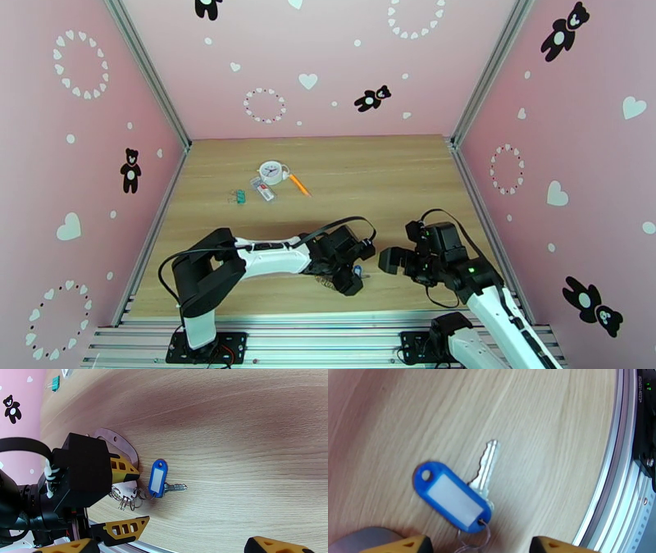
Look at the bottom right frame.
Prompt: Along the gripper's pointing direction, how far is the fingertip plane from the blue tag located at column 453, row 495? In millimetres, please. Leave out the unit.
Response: 18

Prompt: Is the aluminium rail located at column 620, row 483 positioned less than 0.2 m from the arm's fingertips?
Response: Yes

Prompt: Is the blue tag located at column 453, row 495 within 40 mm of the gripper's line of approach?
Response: Yes

